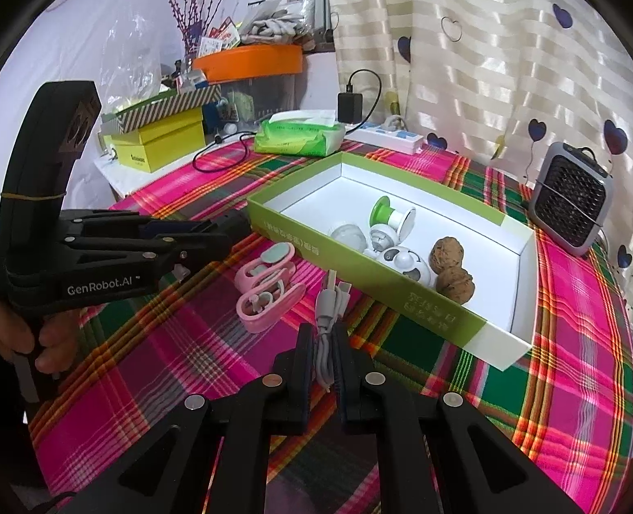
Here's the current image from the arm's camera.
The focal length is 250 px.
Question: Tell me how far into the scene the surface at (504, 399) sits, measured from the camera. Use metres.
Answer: 0.107 m

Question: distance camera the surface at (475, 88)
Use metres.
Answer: 0.315 m

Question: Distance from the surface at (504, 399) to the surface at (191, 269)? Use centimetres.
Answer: 22.1 cm

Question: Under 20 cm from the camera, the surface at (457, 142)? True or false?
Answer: False

